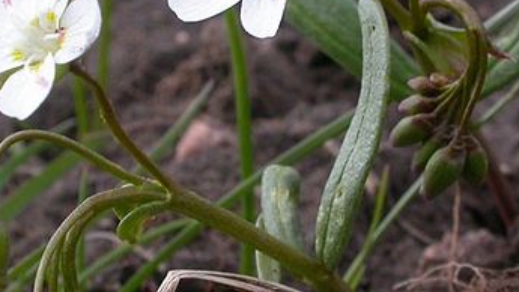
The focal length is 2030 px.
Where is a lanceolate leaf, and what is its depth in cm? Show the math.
Pixel: (357, 139)
Opposite edges: (330, 265), (378, 3)
Apparent span = sqrt((378 - 330)**2 + (265 - 3)**2) = 266 px
Physical span ~ 2.4 cm
Depth = focal length * physical span / apparent span = 2030 * 2.4 / 266 = 18.3 cm
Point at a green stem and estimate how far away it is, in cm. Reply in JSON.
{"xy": [244, 166], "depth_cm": 21.0}
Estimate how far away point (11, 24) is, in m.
0.174
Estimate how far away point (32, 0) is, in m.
0.174
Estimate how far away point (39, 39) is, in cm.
17.3
